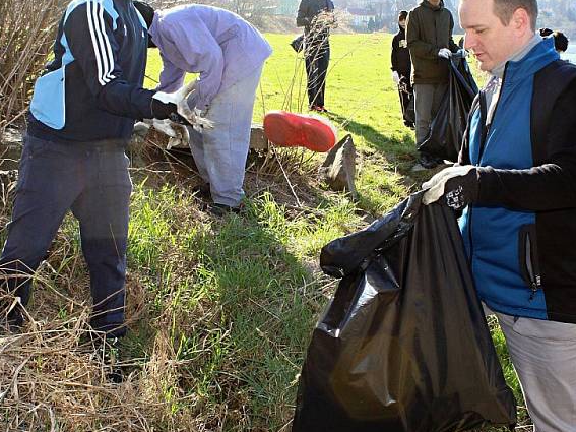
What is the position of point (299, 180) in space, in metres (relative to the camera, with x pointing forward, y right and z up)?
(5.88, 0.09, 0.28)

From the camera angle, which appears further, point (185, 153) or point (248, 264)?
point (185, 153)

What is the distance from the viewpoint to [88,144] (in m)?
2.82

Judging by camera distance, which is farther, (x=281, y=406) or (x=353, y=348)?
(x=281, y=406)

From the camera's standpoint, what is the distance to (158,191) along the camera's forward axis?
490cm

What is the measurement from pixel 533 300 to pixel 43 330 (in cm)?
150

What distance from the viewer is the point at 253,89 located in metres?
4.74

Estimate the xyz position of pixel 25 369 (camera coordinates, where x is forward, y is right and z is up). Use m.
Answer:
(2.32, -0.80, -0.47)

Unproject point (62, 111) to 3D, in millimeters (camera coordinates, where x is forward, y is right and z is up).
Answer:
(2740, -819, 381)

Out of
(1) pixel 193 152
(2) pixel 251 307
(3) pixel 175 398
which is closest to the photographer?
(3) pixel 175 398

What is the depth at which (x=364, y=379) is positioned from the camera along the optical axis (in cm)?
212

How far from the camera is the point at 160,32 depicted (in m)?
4.16

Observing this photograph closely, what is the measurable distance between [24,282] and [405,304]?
1.43m

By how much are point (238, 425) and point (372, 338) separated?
941 mm

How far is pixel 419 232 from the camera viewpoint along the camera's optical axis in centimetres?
215

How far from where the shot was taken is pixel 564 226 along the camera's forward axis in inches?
78.3

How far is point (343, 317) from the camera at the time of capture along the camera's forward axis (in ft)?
7.12

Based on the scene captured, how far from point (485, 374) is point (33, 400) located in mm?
1334

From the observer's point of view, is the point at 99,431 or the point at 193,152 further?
the point at 193,152

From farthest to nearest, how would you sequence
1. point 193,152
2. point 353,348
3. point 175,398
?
point 193,152 → point 175,398 → point 353,348

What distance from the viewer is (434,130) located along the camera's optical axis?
6.93 meters

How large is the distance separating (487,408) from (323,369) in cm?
48

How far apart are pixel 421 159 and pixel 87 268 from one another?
462 cm
